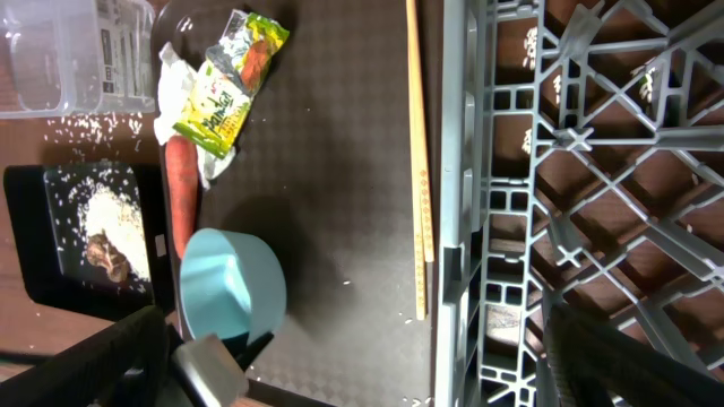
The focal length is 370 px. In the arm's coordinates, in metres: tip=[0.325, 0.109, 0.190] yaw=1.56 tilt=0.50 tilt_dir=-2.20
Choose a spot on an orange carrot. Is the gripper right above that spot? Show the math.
Orange carrot: at (182, 174)
Spot straight below the gripper: (439, 245)
Error right in the picture ≈ -0.267 m
Error up in the picture ≈ 0.022 m
Picture right, in the arm's axes = (cos(yaw), sin(yaw)) = (cos(1.56), sin(1.56)) = (0.011, 1.000)
Picture up, in the arm's axes = (-sin(yaw), cos(yaw)) = (-1.000, 0.011)
Move = error right × picture right + error up × picture up = -0.267 × (0.011, 1.000) + 0.022 × (-1.000, 0.011) = (-0.025, -0.267) m
New position = tip + move = (0.325, 0.109) + (-0.025, -0.267) = (0.300, -0.158) m
Distance to move = √((-0.025)² + (-0.267)²) = 0.268 m
Lined up (within 0.02 m)? 0.268 ≥ 0.02, so no
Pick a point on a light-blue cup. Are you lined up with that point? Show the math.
Light-blue cup: at (232, 287)
Spot straight below the gripper: (439, 245)
Error right in the picture ≈ -0.217 m
Error up in the picture ≈ -0.088 m
Picture right, in the arm's axes = (cos(yaw), sin(yaw)) = (cos(1.56), sin(1.56)) = (0.011, 1.000)
Picture up, in the arm's axes = (-sin(yaw), cos(yaw)) = (-1.000, 0.011)
Move = error right × picture right + error up × picture up = -0.217 × (0.011, 1.000) + (-0.088) × (-1.000, 0.011) = (0.086, -0.218) m
New position = tip + move = (0.325, 0.109) + (0.086, -0.218) = (0.411, -0.109) m
Distance to move = √(0.086² + (-0.218)²) = 0.234 m
Lined up (within 0.02 m)? 0.234 ≥ 0.02, so no
